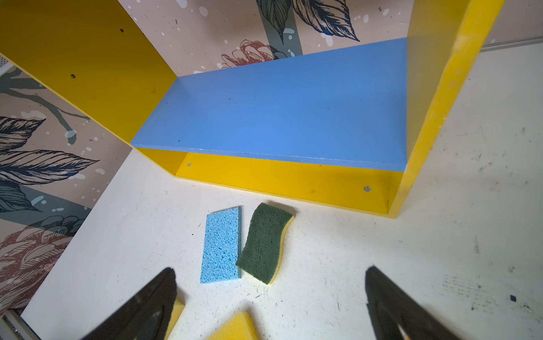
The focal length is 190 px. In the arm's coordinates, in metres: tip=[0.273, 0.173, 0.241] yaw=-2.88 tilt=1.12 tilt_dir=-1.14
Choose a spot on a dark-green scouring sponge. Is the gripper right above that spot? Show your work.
Dark-green scouring sponge: at (259, 260)
Going straight down, the gripper lands at: (323, 303)
Gap right in the image ≈ -0.092 m
Gap up in the image ≈ 0.055 m
Image right, in the arm's axes = (cos(yaw), sin(yaw)) = (cos(-2.88), sin(-2.88)) = (-0.966, -0.259)
Image up, in the arm's axes = (-sin(yaw), cos(yaw)) = (0.259, -0.966)
Move = gap right × image right + gap up × image up = -0.092 × (-0.966, -0.259) + 0.055 × (0.259, -0.966) = (0.103, -0.029) m
Target = tip + move = (0.273, 0.173) + (0.103, -0.029) = (0.376, 0.144) m
Length of the move = √(0.103² + (-0.029)²) = 0.107 m
Lined up (within 0.02 m)? 0.107 ≥ 0.02, so no
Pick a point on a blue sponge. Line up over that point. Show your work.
Blue sponge: at (221, 241)
Going straight down, the gripper lands at: (323, 303)
Gap right in the image ≈ -0.173 m
Gap up in the image ≈ 0.092 m
Image right, in the arm's axes = (cos(yaw), sin(yaw)) = (cos(-2.88), sin(-2.88)) = (-0.966, -0.259)
Image up, in the arm's axes = (-sin(yaw), cos(yaw)) = (0.259, -0.966)
Move = gap right × image right + gap up × image up = -0.173 × (-0.966, -0.259) + 0.092 × (0.259, -0.966) = (0.191, -0.044) m
Target = tip + move = (0.273, 0.173) + (0.191, -0.044) = (0.464, 0.129) m
Length of the move = √(0.191² + (-0.044)²) = 0.196 m
Lined up before the move (within 0.02 m)? 0.196 ≥ 0.02, so no
